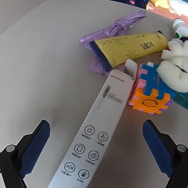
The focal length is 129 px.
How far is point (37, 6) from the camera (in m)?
0.28
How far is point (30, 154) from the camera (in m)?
0.07
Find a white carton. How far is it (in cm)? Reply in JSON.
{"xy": [87, 145], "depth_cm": 9.2}
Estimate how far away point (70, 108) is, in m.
0.14
